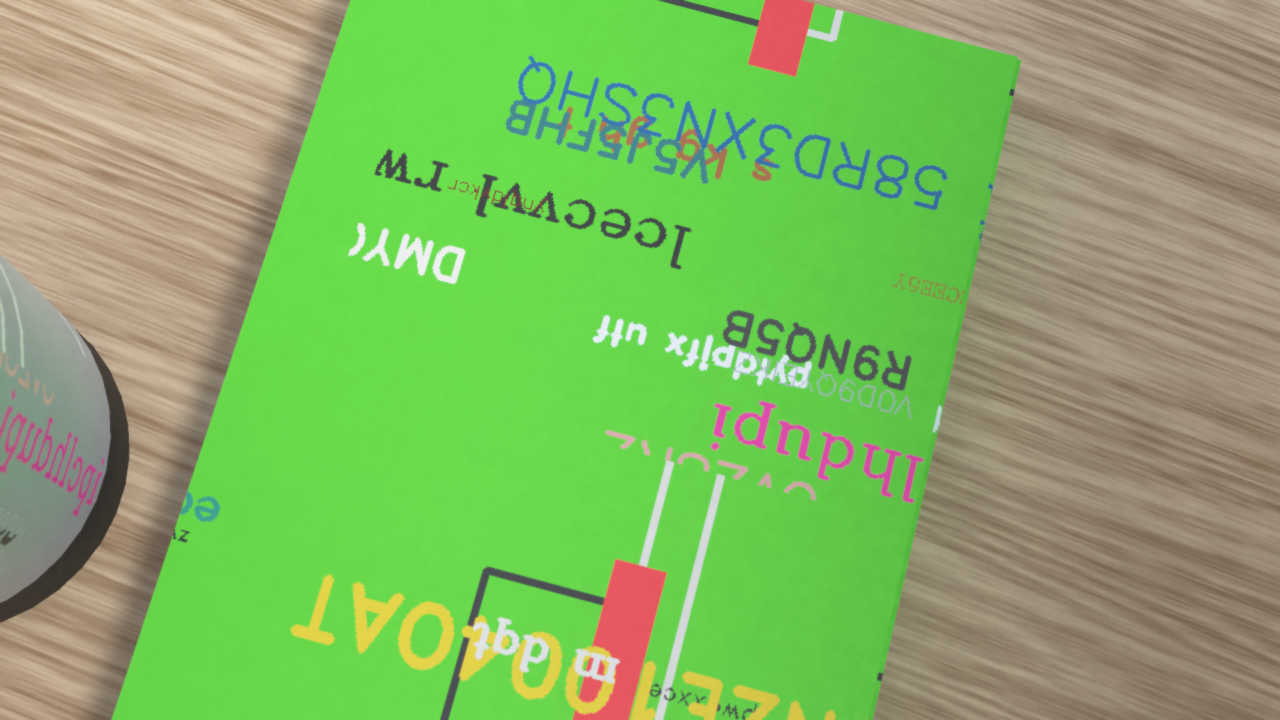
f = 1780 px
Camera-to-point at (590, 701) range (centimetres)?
30.1 cm

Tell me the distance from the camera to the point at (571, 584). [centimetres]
30.6 cm

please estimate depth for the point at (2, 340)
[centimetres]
25.2 cm

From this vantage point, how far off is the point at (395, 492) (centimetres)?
30.8 cm

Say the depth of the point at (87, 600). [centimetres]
32.1 cm

